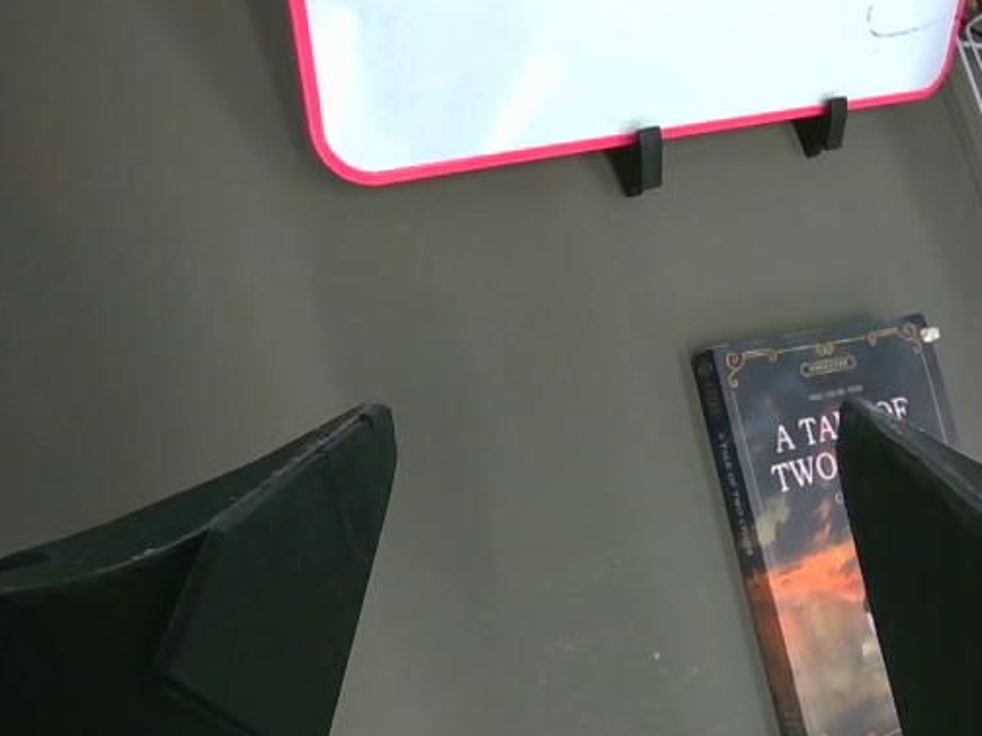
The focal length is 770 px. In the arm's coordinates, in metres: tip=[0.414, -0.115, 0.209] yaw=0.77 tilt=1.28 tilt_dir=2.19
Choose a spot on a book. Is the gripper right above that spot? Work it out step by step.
Book: at (774, 391)
Going straight down, the gripper lands at: (408, 523)
Error right in the image ≈ 0.172 m
Error up in the image ≈ 0.073 m
Image right, in the arm's axes = (cos(yaw), sin(yaw)) = (cos(0.77), sin(0.77)) = (0.718, 0.696)
Image up, in the arm's axes = (-sin(yaw), cos(yaw)) = (-0.696, 0.718)
Move = error right × image right + error up × image up = 0.172 × (0.718, 0.696) + 0.073 × (-0.696, 0.718) = (0.073, 0.172) m
Goal = tip + move = (0.414, -0.115) + (0.073, 0.172) = (0.487, 0.057) m
Length of the move = √(0.073² + 0.172²) = 0.187 m
Lined up (within 0.02 m)? 0.187 ≥ 0.02, so no
